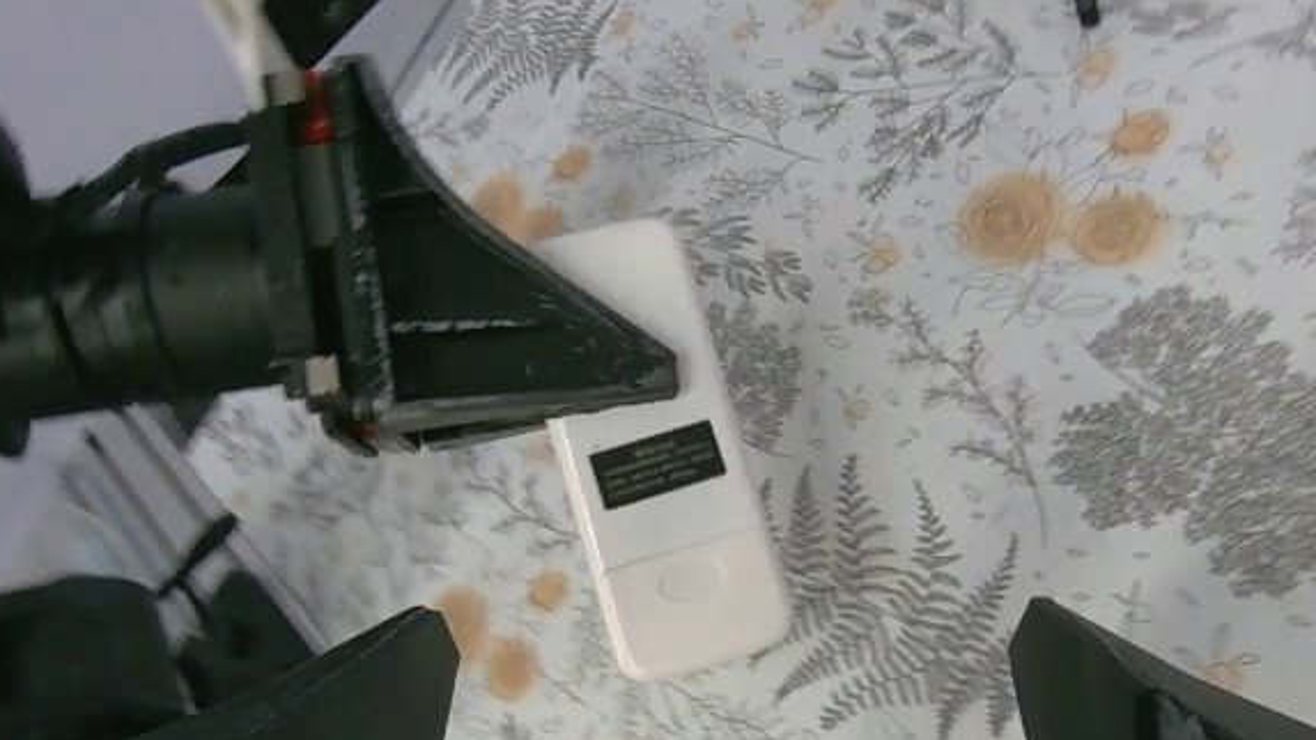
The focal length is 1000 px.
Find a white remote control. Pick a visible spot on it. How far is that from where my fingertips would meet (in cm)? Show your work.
Where the fingertips would meet: pixel (732, 628), depth ≈ 14.9 cm
White remote control: pixel (683, 561), depth ≈ 28.6 cm
Forward = object depth - fingertip depth = 28.6 - 14.9 = 13.7 cm
Right of the fingertips ≈ -1.5 cm
Down from the fingertips ≈ -0.2 cm
Total distance = √(forward² + right² + down²) = √(13.7² + (-1.5)² + (-0.2)²) = 13.8 cm
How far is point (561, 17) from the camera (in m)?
0.54
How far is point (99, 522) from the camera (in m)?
0.63
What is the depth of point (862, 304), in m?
0.41
